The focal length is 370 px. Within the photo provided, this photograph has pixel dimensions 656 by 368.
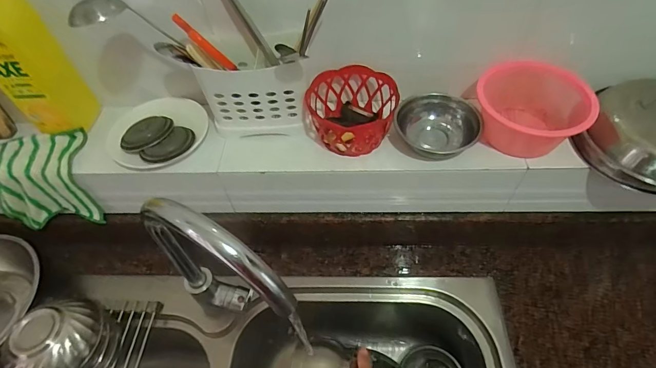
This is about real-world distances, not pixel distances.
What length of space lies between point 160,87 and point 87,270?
1.198ft

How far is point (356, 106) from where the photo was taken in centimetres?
59.7

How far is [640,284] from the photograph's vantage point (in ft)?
1.968

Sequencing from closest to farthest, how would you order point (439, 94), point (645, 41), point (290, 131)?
1. point (439, 94)
2. point (290, 131)
3. point (645, 41)

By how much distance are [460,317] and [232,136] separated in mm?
470

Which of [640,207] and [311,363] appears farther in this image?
[640,207]

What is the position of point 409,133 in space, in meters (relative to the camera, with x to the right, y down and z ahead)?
(0.127, -0.078, 0.571)

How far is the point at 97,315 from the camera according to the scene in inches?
21.88

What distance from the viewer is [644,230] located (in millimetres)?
597

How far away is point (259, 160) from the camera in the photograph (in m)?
0.568

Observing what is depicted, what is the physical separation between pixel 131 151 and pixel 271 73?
24.7cm

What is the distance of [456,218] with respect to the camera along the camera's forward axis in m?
0.607

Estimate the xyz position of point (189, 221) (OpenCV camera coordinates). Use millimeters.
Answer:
(-130, 35, 347)

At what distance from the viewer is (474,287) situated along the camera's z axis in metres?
0.620

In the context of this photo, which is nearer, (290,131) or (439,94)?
(439,94)

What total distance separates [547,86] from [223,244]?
1.681 feet

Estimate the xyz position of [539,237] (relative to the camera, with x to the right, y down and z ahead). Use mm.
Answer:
(366, 92, 638)

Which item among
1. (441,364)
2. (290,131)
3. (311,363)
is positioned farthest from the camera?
(441,364)

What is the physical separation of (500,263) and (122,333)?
2.102 feet

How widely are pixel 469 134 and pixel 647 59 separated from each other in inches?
21.43

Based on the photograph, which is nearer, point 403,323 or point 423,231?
point 423,231

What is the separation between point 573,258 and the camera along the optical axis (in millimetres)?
632

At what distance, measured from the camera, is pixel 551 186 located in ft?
1.785
